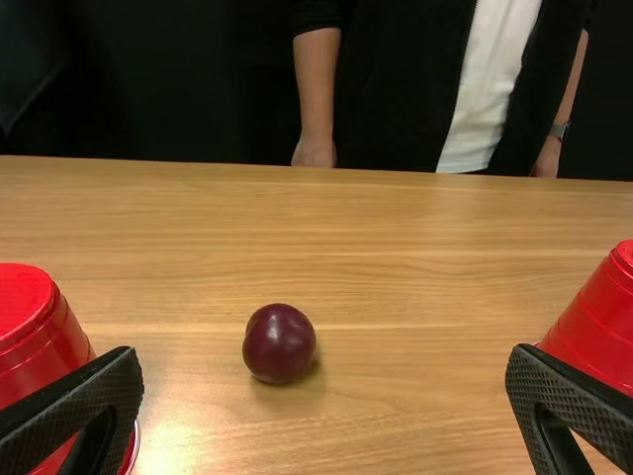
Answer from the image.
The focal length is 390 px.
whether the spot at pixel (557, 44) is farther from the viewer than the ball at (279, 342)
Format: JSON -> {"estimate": true}
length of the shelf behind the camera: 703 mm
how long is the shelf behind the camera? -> the shelf behind the camera is 703 mm long.
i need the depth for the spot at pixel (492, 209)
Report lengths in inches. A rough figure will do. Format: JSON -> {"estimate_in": 21}
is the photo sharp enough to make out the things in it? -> yes, it's reasonably sharp and the objects are easy to make out.
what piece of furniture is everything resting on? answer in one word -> table
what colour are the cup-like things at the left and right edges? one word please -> red
